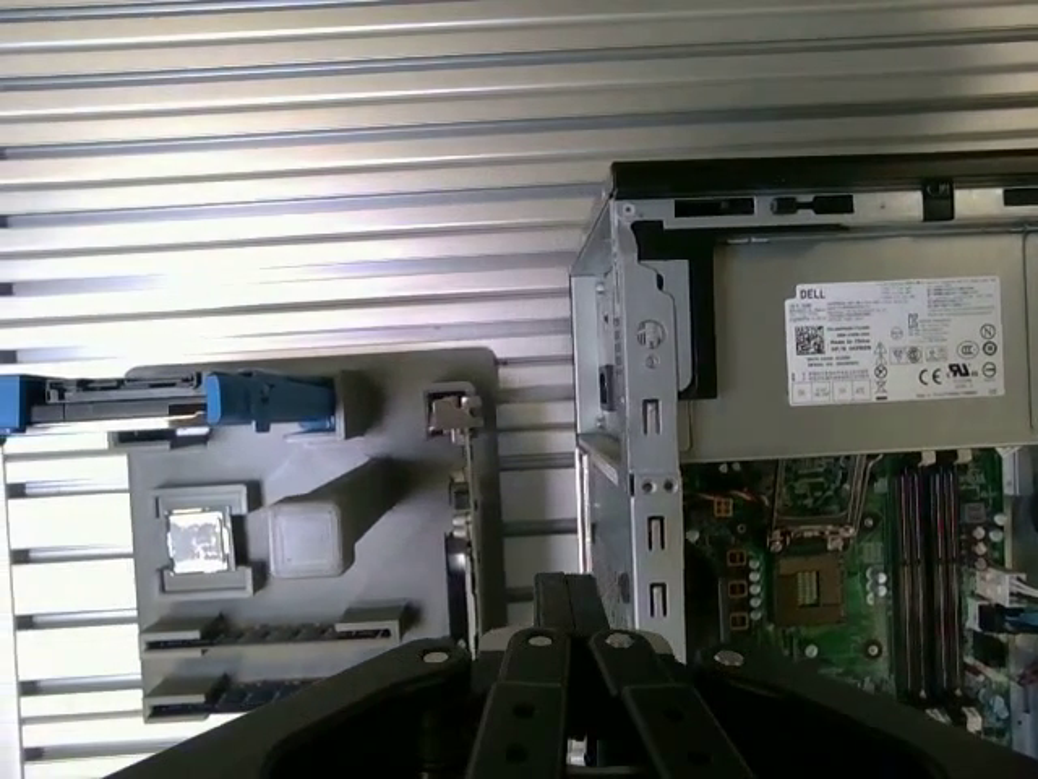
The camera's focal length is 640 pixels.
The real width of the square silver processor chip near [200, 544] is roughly 3.6 cm.
